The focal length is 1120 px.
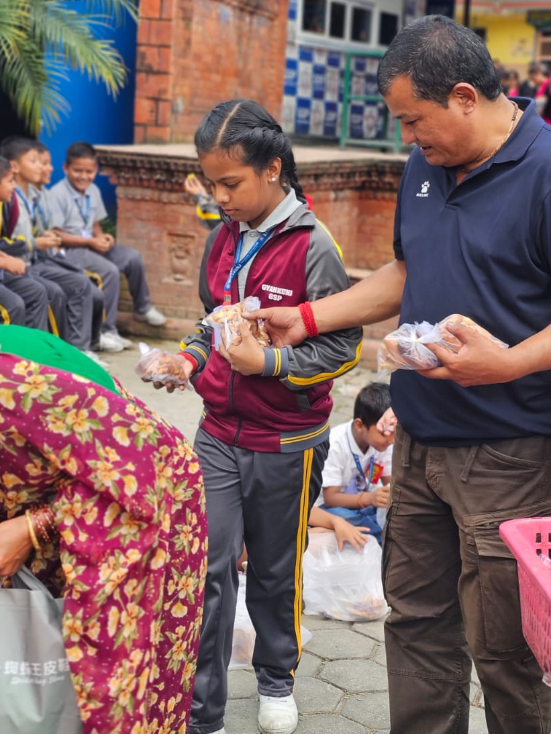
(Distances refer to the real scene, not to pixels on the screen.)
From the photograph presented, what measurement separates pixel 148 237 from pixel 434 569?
21.7 ft

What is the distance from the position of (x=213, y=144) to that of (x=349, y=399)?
15.6ft

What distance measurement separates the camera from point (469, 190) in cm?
270

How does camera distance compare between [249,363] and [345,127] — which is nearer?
[249,363]

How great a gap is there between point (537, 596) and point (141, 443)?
2.96 ft

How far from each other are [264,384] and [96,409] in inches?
50.0

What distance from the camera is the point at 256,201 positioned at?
320cm

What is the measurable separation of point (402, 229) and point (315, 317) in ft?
1.19

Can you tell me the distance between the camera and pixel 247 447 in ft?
10.8

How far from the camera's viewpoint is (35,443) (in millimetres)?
1961

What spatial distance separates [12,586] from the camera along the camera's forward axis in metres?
2.14

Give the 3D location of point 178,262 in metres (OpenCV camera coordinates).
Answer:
(-0.79, -0.85, 9.12)

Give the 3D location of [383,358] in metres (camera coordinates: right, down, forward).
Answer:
(0.25, -0.02, 2.60)

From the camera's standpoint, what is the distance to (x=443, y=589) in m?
2.96

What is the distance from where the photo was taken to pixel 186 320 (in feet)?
30.0

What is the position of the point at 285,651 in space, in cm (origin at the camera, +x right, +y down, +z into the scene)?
(3, 91, 356)

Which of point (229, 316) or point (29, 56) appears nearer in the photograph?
point (229, 316)

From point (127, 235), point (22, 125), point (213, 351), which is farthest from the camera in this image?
point (22, 125)

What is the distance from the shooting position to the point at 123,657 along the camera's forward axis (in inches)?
78.4

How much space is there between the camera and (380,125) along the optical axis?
590 inches

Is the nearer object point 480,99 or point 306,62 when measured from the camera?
point 480,99

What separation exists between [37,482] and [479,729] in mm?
2130

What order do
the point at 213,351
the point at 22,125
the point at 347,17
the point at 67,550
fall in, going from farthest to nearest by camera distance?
the point at 347,17 > the point at 22,125 > the point at 213,351 > the point at 67,550
